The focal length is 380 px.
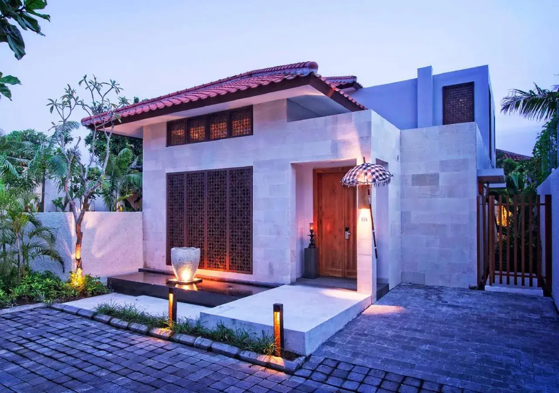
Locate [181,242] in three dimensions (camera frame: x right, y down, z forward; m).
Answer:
(-2.61, 1.22, 9.98)

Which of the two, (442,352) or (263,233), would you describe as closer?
(442,352)

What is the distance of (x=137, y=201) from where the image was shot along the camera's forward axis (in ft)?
46.1

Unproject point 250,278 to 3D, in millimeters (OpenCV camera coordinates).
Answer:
(-688, 1912, 8805)

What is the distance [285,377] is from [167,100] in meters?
8.90

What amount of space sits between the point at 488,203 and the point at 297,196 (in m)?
4.52

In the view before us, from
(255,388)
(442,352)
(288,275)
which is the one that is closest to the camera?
(255,388)

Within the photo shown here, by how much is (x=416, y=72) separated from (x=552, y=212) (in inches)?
266

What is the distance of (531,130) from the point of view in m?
28.8

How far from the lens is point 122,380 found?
4445 millimetres

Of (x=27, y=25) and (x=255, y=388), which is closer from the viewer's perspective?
(x=27, y=25)

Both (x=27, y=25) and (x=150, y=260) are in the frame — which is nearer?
(x=27, y=25)

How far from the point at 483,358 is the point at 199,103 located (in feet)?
23.8

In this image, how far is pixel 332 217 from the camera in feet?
30.6

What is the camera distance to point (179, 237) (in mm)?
10016

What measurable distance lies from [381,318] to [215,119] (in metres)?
6.06

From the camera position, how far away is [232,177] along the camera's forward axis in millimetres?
9172

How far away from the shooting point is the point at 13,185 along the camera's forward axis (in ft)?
35.6

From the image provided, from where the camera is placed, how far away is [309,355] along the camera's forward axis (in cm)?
504

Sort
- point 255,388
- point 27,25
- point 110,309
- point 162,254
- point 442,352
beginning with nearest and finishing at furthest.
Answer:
1. point 27,25
2. point 255,388
3. point 442,352
4. point 110,309
5. point 162,254

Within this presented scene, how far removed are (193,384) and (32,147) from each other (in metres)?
11.2

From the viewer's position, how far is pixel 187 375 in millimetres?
4559

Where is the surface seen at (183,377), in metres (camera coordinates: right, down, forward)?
(-1.15, 2.16, 4.50)
